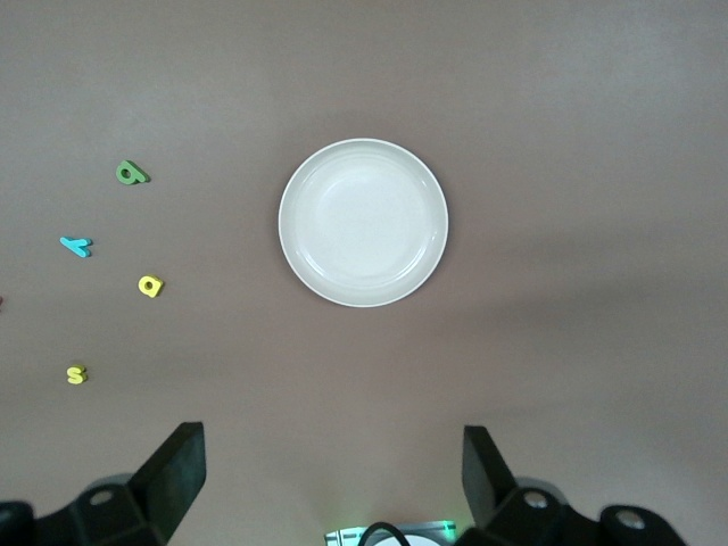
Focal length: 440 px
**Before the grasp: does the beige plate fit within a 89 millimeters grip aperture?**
No.

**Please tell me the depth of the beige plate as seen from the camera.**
533 millimeters from the camera.

